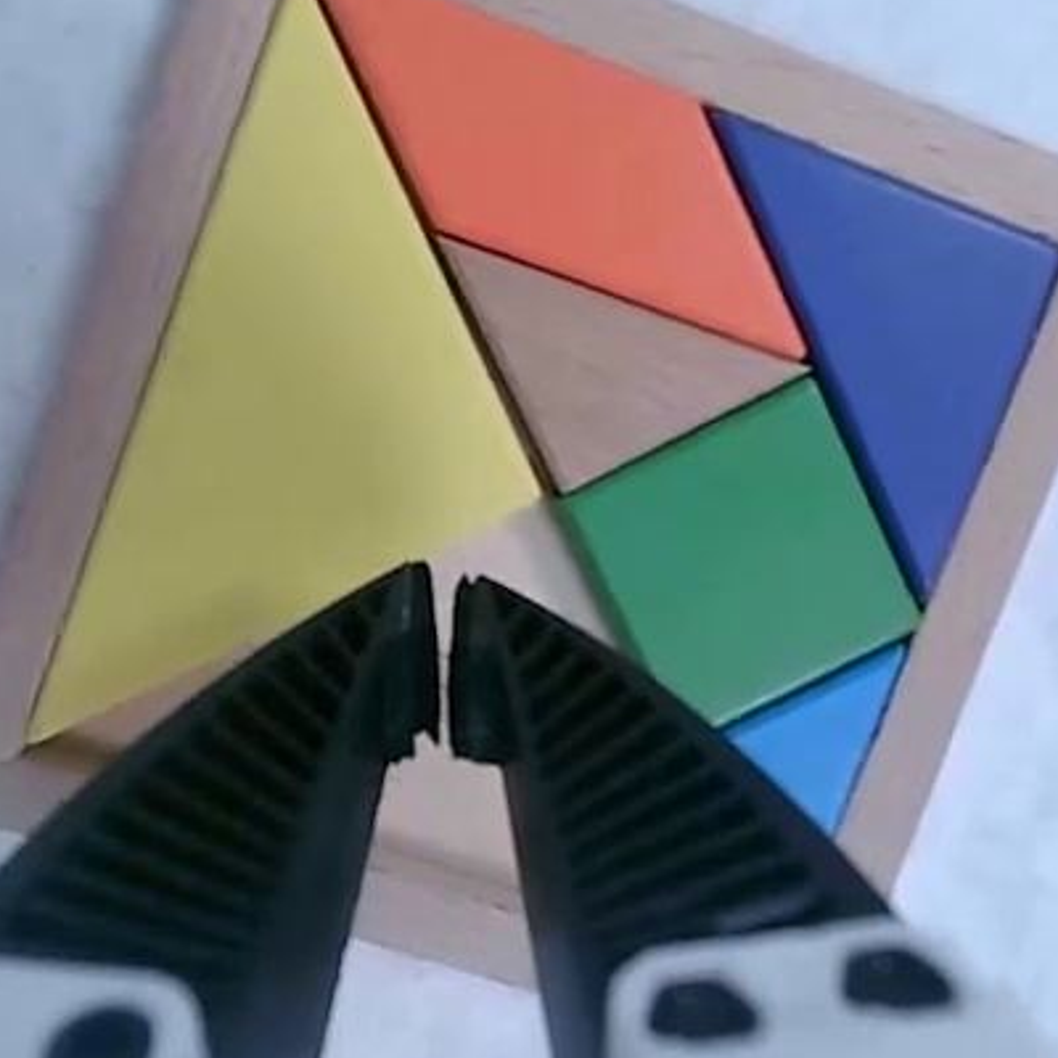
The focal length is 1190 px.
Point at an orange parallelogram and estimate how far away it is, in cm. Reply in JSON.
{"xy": [554, 133], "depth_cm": 15.0}
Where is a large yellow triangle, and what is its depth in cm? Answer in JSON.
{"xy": [305, 416], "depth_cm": 15.2}
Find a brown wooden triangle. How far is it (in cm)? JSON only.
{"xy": [633, 374], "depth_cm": 15.2}
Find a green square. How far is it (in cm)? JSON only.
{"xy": [739, 548], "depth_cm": 15.3}
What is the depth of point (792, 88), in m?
0.153
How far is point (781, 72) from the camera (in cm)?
15.3
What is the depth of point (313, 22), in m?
0.148
